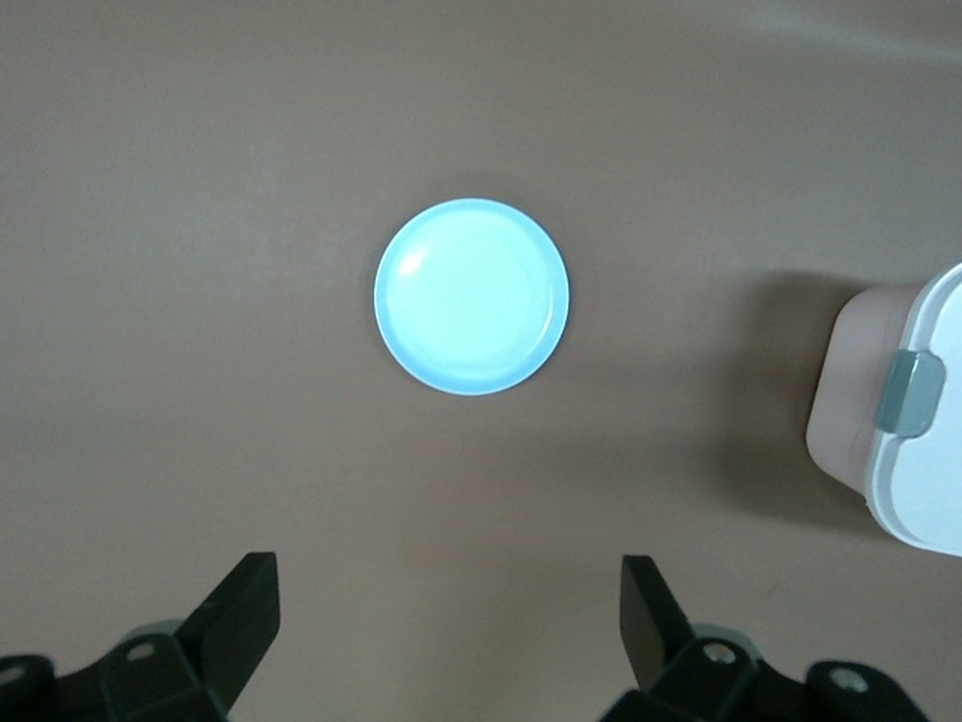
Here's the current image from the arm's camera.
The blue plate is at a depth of 0.571 m.
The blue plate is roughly 0.187 m across.
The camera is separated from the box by 0.443 m.
